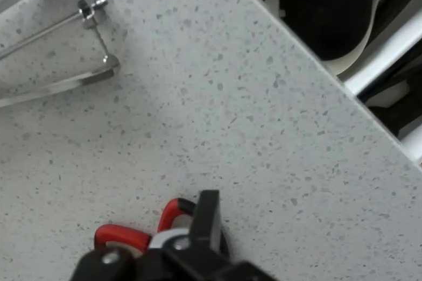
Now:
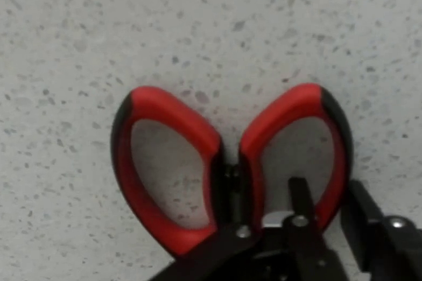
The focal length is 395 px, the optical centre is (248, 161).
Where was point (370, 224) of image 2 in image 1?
on the gripper
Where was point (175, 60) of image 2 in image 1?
[137, 197]
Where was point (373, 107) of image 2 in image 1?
[246, 200]
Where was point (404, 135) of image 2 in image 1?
[270, 210]
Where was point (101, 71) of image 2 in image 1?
[103, 210]
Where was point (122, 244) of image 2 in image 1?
out of view
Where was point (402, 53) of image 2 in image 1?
[248, 172]
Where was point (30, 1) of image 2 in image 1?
[65, 186]
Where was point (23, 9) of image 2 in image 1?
[62, 190]
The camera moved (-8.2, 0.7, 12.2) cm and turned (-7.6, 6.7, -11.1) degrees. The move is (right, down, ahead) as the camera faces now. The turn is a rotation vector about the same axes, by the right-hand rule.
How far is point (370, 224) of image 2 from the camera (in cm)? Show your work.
Same point in image 1: it moves with the camera, so can't triangulate
Depth by eye ≈ 12.6 cm
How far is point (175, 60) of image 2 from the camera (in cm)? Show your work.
Same point in image 1: (137, 197)
Lens distortion: small
Without the rotation = (137, 197) rotated by (7.6, -6.7, 11.1) degrees = (85, 118)
Disparity in x = 85 - 175 = -90 px
Pixels from centre = 85 - 248 = -163 px
Depth = (focal length · move right - pixels from centre · move ahead) / disparity = (395 · (-8.2) - (-163) · 12.2) / (-90) = (-3239 - (-1988.6)) / (-90) = -1250.4 / (-90) = 13.9 cm
